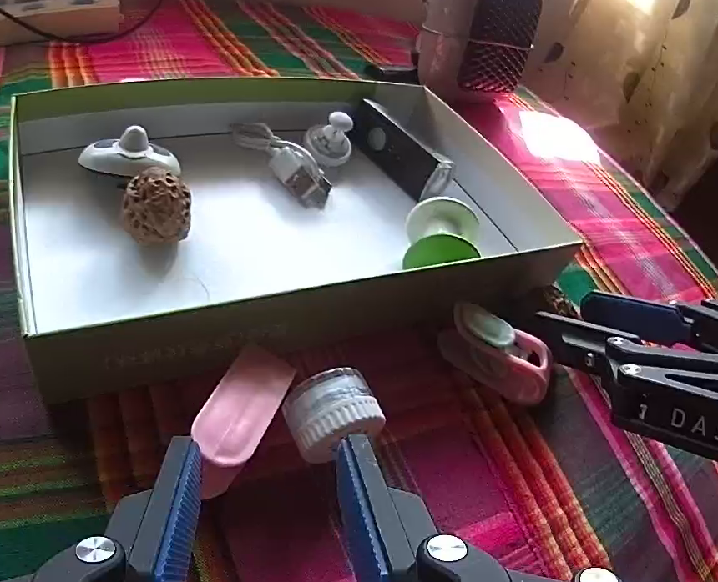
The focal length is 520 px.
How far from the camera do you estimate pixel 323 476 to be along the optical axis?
0.152m

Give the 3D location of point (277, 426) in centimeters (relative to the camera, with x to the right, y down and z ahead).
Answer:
(-2.5, 4.3, 15.9)

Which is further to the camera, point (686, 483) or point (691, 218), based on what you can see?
point (691, 218)

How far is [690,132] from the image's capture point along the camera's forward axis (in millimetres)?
715

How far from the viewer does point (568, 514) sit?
0.171 metres

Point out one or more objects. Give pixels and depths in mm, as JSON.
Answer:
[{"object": "pink case", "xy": [240, 407], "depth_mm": 132}, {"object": "small white jar", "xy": [335, 411], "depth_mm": 140}]

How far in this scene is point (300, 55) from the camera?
39.6 cm

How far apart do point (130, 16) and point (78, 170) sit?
26.6cm

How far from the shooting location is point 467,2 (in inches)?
13.37

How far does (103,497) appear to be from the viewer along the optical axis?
0.123m

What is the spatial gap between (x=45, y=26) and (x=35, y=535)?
14.69 inches

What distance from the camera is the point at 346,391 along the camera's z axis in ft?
0.475

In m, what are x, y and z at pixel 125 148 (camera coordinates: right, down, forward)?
(-0.096, -0.062, 0.195)

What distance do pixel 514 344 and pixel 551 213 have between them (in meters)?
0.091

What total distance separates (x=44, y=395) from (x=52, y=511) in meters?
0.035

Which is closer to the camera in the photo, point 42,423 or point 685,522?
point 42,423

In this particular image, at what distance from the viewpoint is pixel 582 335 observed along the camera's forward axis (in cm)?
19.2

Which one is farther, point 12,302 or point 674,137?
point 674,137
